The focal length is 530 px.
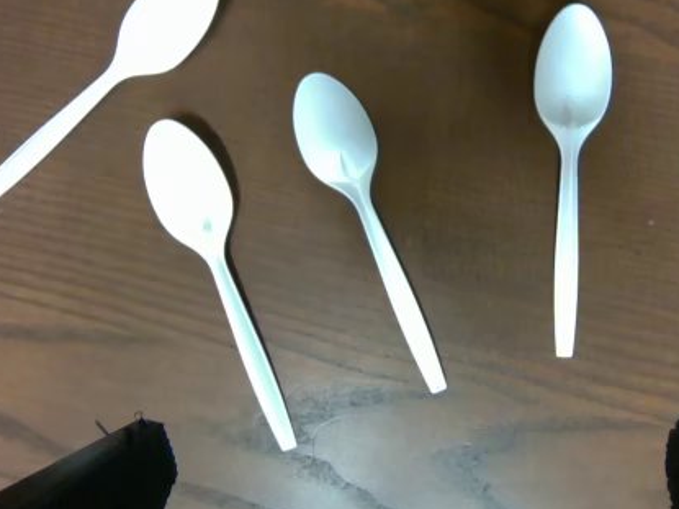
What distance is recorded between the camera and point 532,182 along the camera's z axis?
25.4 centimetres

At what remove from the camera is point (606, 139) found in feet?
0.821

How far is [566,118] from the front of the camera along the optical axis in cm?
24.5

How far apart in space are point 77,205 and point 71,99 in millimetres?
54

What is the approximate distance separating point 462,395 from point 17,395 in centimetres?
22.2

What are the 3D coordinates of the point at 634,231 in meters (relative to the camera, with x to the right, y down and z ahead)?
(0.146, -0.012, 0.247)

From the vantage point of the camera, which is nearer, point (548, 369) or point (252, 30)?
point (548, 369)

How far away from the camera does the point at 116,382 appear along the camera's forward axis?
0.280 metres

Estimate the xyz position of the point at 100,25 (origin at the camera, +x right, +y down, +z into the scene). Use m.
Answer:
(-0.118, -0.115, 0.287)

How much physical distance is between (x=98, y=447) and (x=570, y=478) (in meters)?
0.237

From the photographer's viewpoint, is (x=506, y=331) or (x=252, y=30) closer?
(x=506, y=331)

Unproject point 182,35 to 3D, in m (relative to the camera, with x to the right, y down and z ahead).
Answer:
(-0.074, -0.106, 0.270)

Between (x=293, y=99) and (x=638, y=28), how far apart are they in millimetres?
177

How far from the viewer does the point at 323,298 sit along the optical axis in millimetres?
267

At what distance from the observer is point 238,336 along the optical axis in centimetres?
27.1

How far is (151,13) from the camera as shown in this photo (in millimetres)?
272

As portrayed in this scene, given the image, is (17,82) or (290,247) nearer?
(290,247)

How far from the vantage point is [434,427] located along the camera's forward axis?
25.8cm

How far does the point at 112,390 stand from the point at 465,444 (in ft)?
0.583

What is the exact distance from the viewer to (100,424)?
28.0 centimetres

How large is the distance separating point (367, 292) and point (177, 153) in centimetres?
11.3
